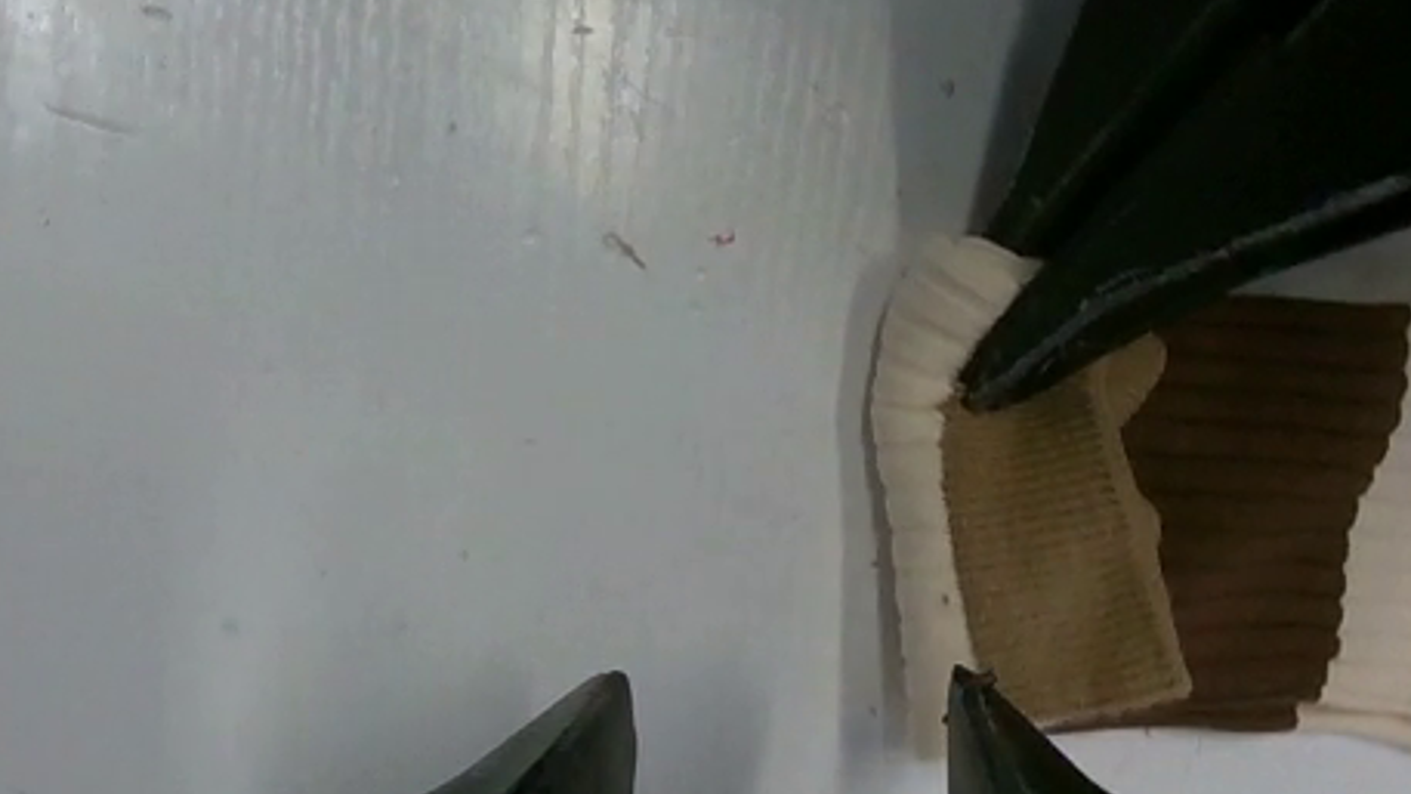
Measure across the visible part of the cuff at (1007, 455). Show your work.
Actual size ≈ 7.4 cm
Endpoints: (972, 241), (1053, 726)
Apparent size = sqrt((1053 - 972)^2 + (726 - 241)^2) = 492 px
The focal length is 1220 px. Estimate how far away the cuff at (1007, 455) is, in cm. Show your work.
Distance = focal length * actual size / apparent size = 1220 * 7.4 / 492 = 18.3 cm
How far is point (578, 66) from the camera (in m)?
0.163
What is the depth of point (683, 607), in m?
0.184
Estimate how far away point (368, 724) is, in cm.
16.9
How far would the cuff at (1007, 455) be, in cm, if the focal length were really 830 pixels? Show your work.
Distance = focal length * actual size / apparent size = 830 * 7.4 / 492 = 12.5 cm
